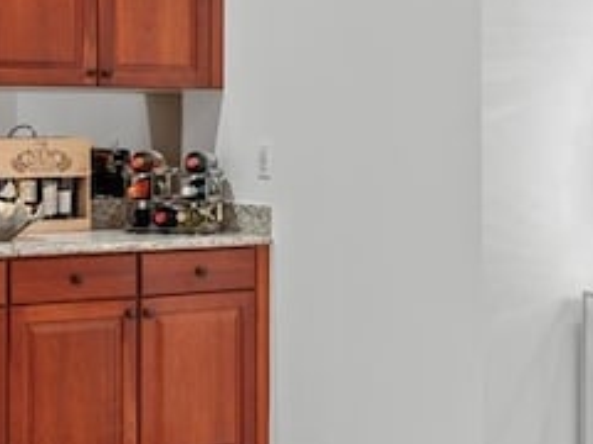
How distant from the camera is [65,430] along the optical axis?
13.6 feet

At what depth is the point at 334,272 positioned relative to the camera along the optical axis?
13.8 feet

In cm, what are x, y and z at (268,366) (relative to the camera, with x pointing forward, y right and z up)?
(454, -10, -48)

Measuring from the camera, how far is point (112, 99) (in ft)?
15.7

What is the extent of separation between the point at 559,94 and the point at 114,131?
1.71 meters

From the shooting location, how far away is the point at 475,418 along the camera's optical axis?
3.70 metres

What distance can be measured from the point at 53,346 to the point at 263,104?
3.56 ft

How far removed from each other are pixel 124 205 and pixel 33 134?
0.45 m

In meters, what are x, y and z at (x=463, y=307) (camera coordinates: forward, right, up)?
(3.71, 0.44, -0.23)

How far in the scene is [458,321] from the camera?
3.73m

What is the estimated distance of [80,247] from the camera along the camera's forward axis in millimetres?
4142

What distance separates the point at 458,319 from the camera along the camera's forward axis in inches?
147

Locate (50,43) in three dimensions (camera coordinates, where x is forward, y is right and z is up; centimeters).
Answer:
(438, -82, 60)

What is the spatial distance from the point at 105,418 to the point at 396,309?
39.5 inches

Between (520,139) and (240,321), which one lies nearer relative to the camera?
(520,139)

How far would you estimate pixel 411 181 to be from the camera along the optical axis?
3.87 meters

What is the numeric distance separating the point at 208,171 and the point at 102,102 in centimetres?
46

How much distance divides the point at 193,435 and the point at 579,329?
4.29 ft

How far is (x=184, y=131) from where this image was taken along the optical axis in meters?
4.94

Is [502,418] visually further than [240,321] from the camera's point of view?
No
